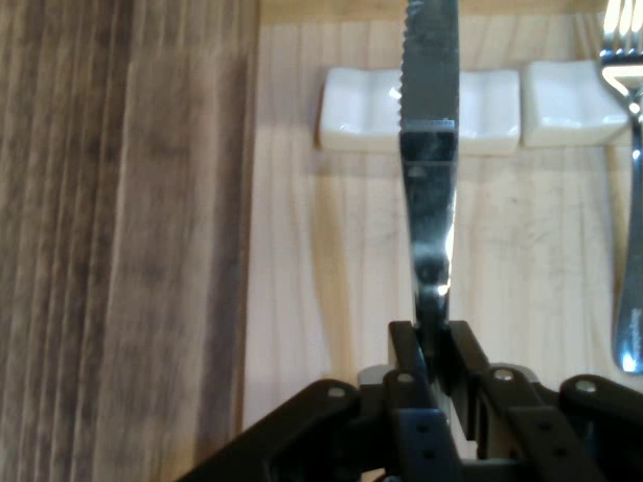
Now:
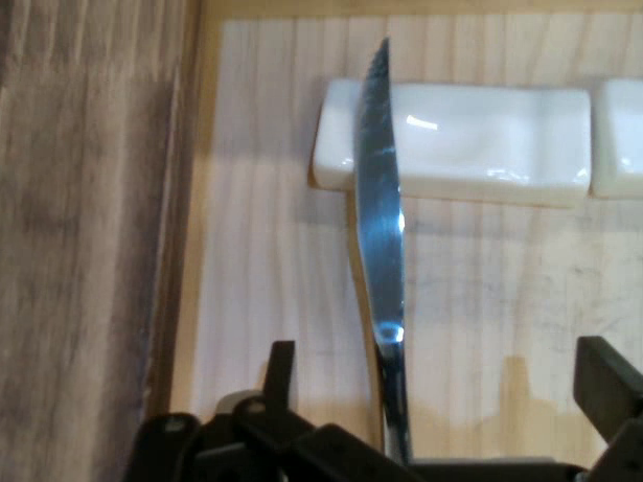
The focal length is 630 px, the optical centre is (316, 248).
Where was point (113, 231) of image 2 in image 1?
[212, 154]
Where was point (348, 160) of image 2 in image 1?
[345, 124]
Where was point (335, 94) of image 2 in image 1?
[334, 78]
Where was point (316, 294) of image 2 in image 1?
[324, 227]
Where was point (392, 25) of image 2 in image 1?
[374, 28]
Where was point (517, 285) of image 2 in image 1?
[472, 214]
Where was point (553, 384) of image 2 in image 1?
[500, 282]
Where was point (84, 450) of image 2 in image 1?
[203, 289]
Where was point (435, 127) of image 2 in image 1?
hidden
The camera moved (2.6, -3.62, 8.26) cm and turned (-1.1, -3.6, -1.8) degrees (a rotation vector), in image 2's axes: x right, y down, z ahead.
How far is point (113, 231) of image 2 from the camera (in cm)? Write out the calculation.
Match in image 1: (212, 154)
Lens distortion: small
With the camera's turn undone = (212, 154) rotated by (1.1, 3.6, 1.8) degrees = (255, 140)
Parallax in x = 255 - 113 = 142 px
Pixels from centre = 255 - 316 = -61 px
Depth = (focal length * move right - pixels from centre * move ahead) / parallax = (630 * 2.6 - (-61) * 8.26) / 142 = (1638 - (-503.86)) / 142 = 2141.86 / 142 = 15.1 cm
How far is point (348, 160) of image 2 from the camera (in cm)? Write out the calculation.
Match in image 1: (345, 124)
Lens distortion: small
With the camera's turn undone = (345, 124) rotated by (1.1, 3.6, 1.8) degrees = (389, 112)
Parallax in y = 112 - 160 = -48 px
Pixels from centre = 112 - 248 = -136 px
Depth = (focal length * move down - pixels from centre * move ahead) / parallax = (630 * (-3.62) - (-136) * 8.26) / (-48) = (-2280.6 - (-1123.36)) / (-48) = -1157.24 / (-48) = 24.1 cm
